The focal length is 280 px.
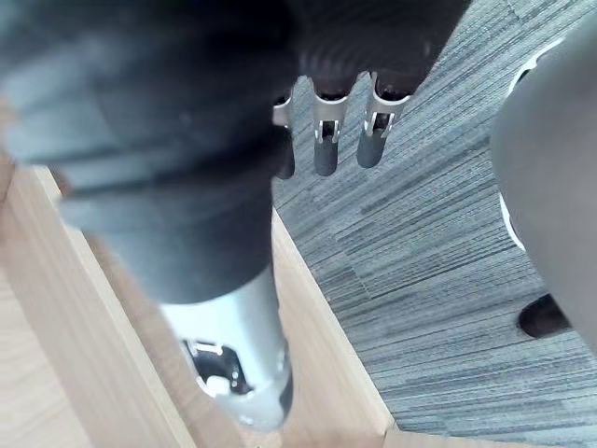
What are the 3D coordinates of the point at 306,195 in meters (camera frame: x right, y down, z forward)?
(0.038, -0.097, 0.707)

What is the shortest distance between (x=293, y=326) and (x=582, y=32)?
69.4cm

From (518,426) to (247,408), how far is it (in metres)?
0.781

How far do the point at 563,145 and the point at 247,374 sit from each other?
0.160 m

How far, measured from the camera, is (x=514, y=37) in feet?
1.454

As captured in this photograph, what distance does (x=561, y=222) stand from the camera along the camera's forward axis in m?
0.130

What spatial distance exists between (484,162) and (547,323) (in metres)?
0.307

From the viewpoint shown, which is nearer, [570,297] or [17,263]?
[570,297]

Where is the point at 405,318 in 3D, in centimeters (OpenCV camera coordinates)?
(26.1, 19.4, 64.6)

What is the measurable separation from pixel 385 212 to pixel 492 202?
0.191 meters

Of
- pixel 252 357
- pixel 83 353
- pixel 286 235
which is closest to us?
pixel 252 357

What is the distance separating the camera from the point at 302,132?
2.205ft

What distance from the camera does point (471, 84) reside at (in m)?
0.487

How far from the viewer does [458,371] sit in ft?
2.005

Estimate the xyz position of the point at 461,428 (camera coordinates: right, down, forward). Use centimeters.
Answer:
(38.5, 44.1, 63.4)

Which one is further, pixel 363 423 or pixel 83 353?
pixel 363 423

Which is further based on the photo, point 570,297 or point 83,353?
point 83,353

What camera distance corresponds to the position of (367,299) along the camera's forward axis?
0.685m

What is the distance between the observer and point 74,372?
49.5 cm

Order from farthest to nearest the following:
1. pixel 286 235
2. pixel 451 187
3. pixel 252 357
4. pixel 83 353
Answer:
pixel 286 235
pixel 451 187
pixel 83 353
pixel 252 357

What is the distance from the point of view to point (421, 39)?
6.6 centimetres

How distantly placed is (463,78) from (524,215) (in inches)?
18.25

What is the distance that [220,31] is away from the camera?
4.2cm
